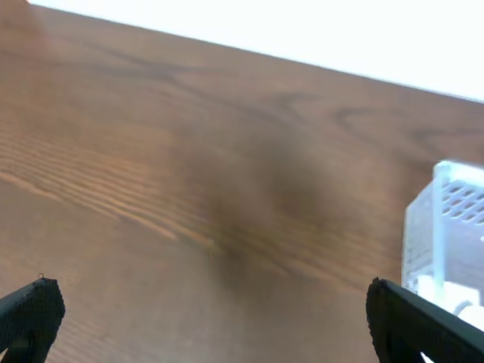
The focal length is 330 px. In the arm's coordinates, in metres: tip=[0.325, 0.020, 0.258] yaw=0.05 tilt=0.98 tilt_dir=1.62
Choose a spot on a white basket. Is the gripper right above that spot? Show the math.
White basket: pixel (466, 251)
Spot straight below the gripper: (206, 350)
Gap right in the image ≈ 0.298 m
Gap up in the image ≈ 0.102 m
Image right, in the arm's axes = (cos(yaw), sin(yaw)) = (cos(0.05), sin(0.05)) = (0.999, 0.050)
Image up, in the arm's axes = (-sin(yaw), cos(yaw)) = (-0.050, 0.999)
Move = gap right * image right + gap up * image up = 0.298 * (0.999, 0.050) + 0.102 * (-0.050, 0.999) = (0.293, 0.117) m
New position = tip + move = (0.325, 0.020) + (0.293, 0.117) = (0.618, 0.137) m
Length of the move = sqrt(0.293^2 + 0.117^2) = 0.315 m
Lined up (within 0.02 m)? 0.315 >= 0.02, so no
